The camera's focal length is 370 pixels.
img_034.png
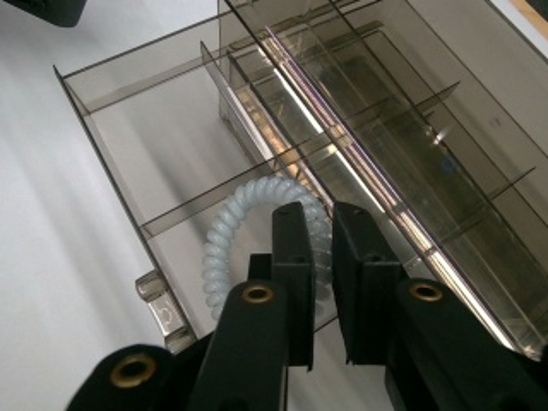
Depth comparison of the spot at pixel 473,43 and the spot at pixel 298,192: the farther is the spot at pixel 473,43.
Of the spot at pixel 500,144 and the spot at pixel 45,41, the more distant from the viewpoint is the spot at pixel 45,41.
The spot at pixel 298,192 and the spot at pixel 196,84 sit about 19.0 cm from each other.
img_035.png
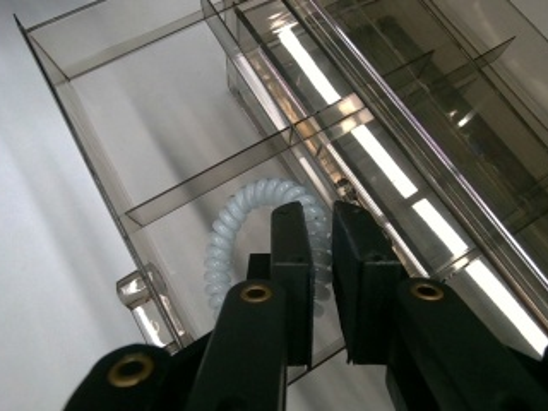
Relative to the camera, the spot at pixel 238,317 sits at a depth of 6.3 cm.
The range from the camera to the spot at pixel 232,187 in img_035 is 21.7 cm.
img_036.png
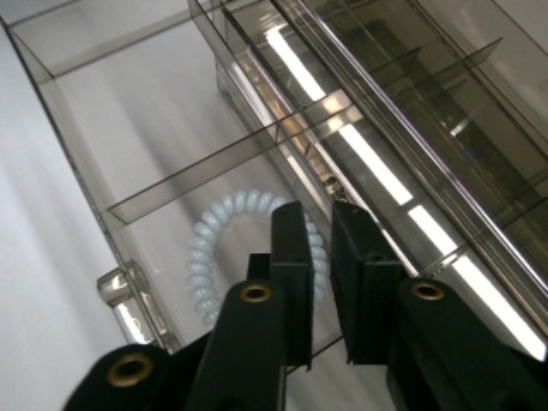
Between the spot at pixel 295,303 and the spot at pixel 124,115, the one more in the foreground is the spot at pixel 295,303.
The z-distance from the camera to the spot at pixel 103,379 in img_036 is 5.4 cm.
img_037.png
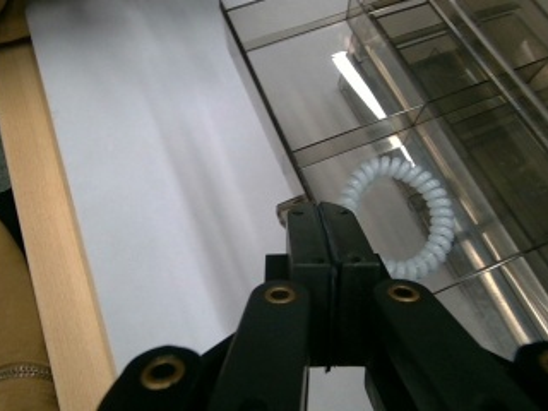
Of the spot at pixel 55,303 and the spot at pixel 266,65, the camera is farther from the spot at pixel 266,65.
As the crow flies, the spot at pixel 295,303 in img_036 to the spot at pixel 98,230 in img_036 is 16.1 cm.
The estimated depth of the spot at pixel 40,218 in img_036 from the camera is 20.2 cm.
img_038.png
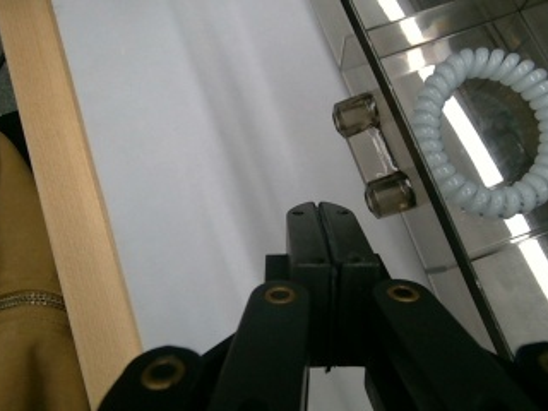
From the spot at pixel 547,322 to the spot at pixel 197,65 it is 21.6 cm.
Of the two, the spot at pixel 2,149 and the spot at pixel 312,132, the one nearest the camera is the spot at pixel 312,132.
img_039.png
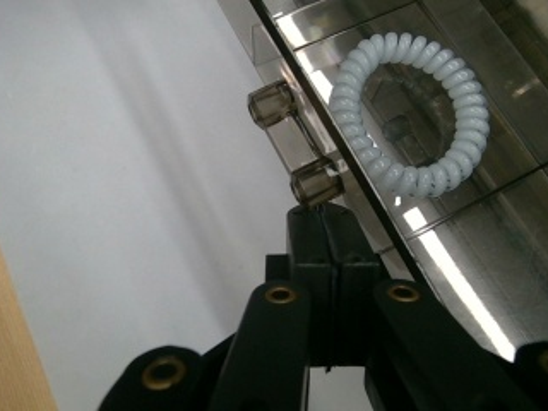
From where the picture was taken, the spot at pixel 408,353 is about 5.6 cm away.
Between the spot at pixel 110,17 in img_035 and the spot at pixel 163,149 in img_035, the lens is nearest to the spot at pixel 110,17 in img_035.
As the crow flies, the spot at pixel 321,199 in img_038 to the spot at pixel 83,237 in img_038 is 12.9 cm.
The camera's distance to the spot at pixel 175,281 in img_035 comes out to 19.9 cm.
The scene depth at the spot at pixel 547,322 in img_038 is 16.8 cm.
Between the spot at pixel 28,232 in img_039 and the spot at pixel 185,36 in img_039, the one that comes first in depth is the spot at pixel 28,232 in img_039.
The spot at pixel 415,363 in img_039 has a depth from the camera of 5.3 cm.
